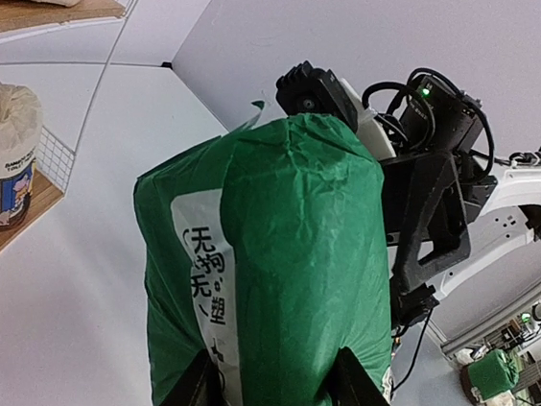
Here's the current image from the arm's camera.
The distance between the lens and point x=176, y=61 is 83.7 centimetres.
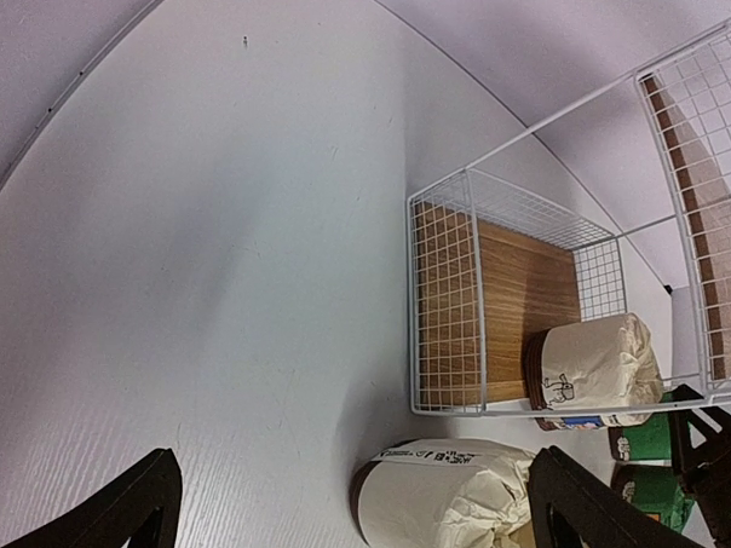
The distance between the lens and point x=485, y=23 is 45.7 centimetres.
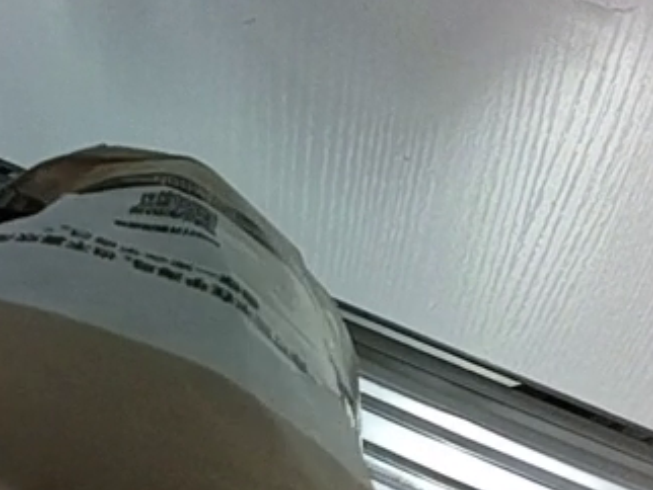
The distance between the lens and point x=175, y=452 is 6.9 centimetres.
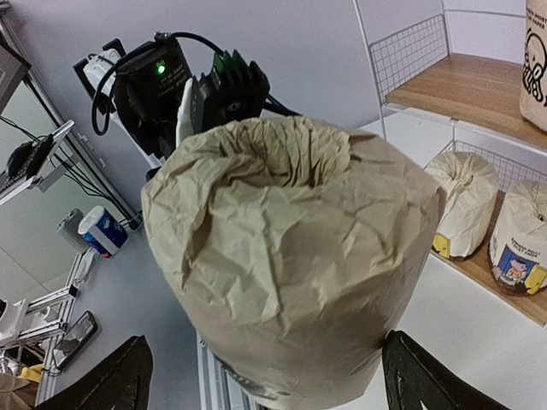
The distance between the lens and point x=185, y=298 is 7.1 centimetres.
